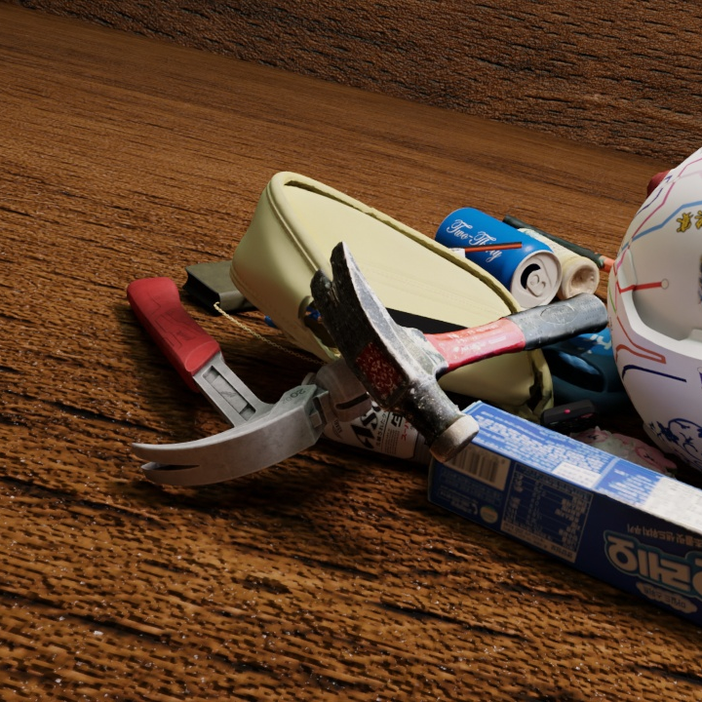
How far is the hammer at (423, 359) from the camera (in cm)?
61.9
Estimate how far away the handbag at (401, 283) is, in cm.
66.4
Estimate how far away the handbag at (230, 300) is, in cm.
76.6
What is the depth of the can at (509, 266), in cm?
98.3
